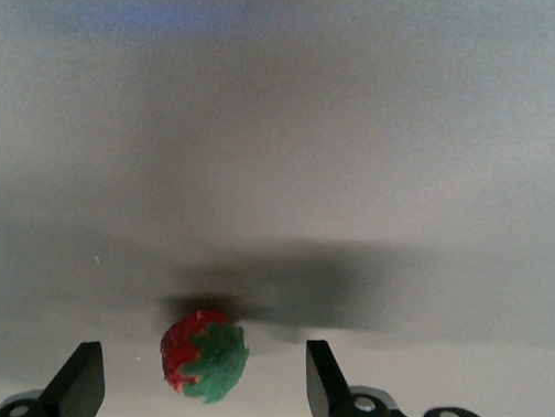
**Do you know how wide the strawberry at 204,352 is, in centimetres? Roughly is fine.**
3

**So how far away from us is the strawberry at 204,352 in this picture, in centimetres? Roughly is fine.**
15

